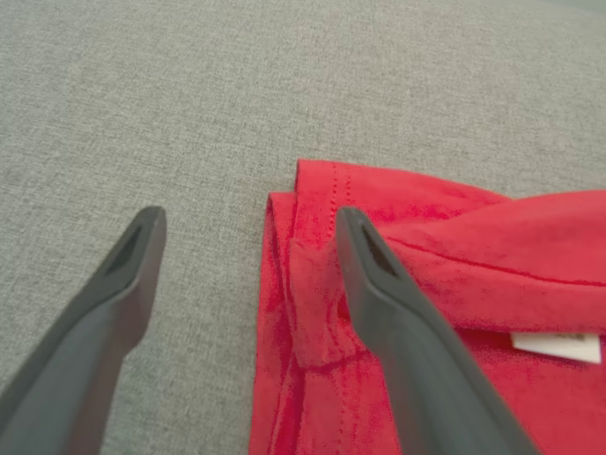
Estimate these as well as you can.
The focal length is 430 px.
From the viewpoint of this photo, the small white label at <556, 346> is 155mm away.
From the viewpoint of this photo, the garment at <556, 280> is 161mm away.
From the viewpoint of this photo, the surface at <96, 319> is 70mm away.
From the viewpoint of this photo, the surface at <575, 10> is 359mm away.
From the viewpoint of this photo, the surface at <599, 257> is 171mm away.
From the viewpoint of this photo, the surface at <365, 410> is 137mm away.
